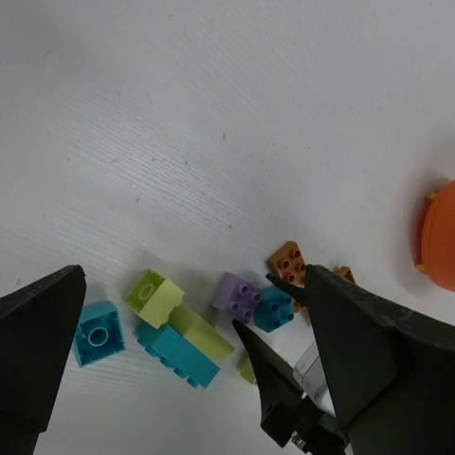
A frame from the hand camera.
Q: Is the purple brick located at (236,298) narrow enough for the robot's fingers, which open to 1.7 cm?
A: no
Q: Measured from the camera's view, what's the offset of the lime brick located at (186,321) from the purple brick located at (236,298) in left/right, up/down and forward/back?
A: left 3.9 cm, down 1.1 cm and back 3.5 cm
